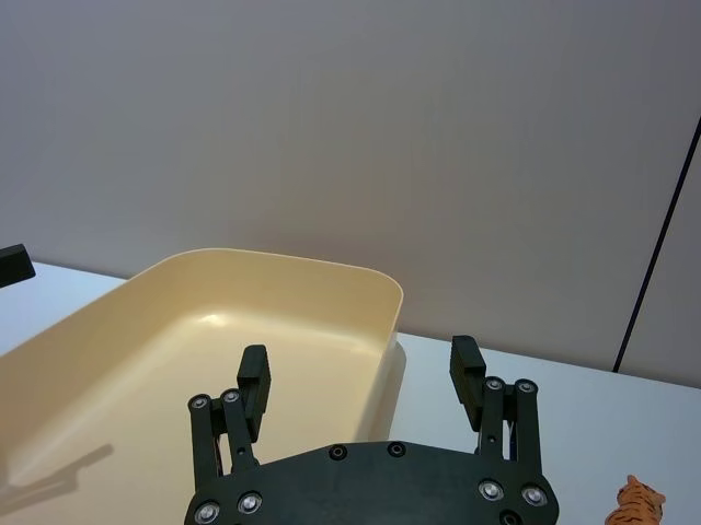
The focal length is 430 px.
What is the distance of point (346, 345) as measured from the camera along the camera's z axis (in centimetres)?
43.4

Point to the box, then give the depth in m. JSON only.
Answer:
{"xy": [360, 362], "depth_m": 0.414}

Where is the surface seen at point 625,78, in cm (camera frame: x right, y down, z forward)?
(21.1, -14.2, 32.9)

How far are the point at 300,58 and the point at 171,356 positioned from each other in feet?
0.99

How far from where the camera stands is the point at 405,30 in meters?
0.35

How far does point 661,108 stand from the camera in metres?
0.33

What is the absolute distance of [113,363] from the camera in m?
0.38

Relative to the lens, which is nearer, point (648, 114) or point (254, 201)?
point (648, 114)

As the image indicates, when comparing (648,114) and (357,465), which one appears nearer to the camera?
(357,465)

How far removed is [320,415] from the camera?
1.172ft

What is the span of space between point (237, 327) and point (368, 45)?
0.991ft

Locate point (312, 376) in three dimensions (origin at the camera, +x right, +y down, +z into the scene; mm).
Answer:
(-37, 105, 395)

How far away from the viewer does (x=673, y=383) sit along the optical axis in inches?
16.56

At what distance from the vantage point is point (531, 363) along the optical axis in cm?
42.1

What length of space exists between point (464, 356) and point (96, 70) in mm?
470

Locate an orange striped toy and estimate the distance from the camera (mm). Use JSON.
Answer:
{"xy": [638, 506], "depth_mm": 232}

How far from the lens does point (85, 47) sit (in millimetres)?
427

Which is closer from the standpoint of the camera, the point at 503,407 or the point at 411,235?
the point at 503,407

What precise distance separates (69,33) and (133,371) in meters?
0.34
